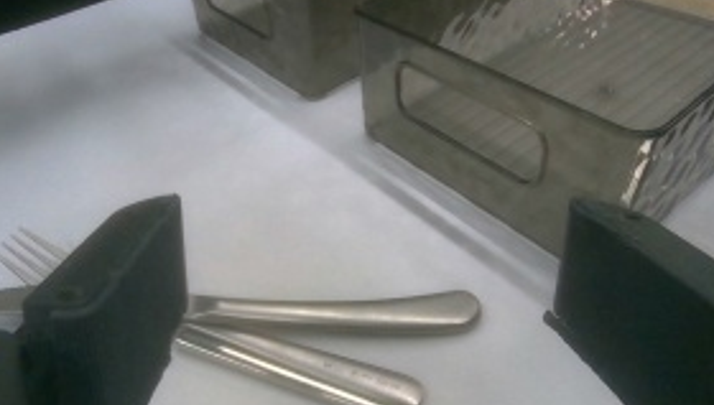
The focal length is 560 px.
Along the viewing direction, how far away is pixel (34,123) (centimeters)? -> 35.1
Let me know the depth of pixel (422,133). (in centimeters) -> 27.7
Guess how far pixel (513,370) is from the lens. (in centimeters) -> 21.2
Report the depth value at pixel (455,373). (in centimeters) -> 21.2
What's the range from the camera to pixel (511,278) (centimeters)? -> 24.3
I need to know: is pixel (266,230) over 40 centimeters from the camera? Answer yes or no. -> no
